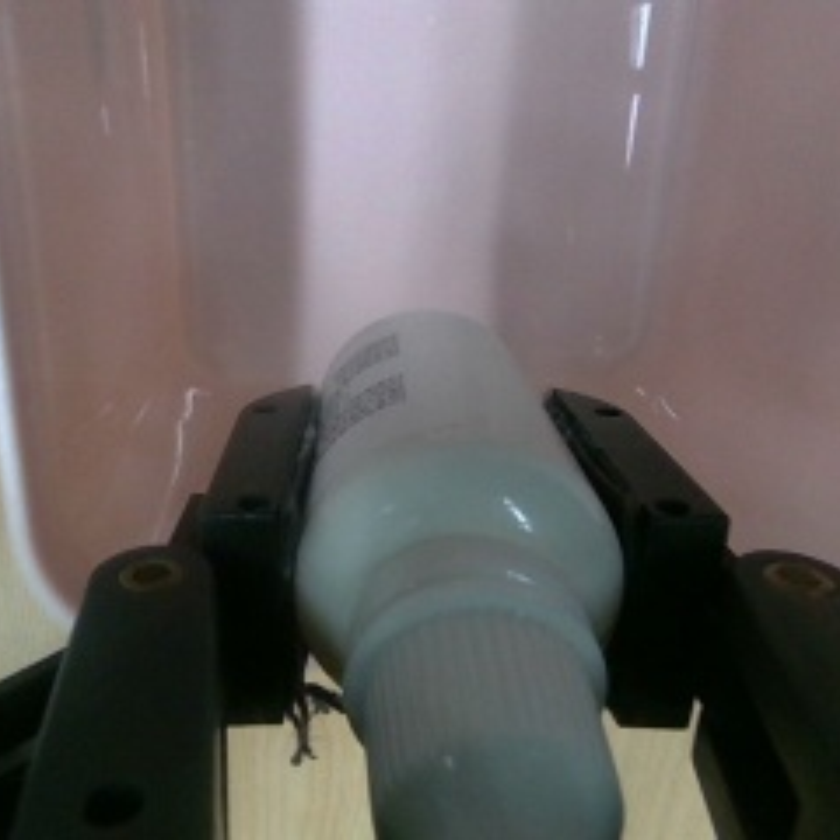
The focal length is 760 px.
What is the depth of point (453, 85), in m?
0.209
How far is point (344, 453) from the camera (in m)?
0.080
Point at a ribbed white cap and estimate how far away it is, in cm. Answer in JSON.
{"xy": [474, 708], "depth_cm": 5.8}
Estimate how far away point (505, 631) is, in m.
0.063
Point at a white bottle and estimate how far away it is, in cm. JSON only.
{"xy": [460, 558], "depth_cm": 6.8}
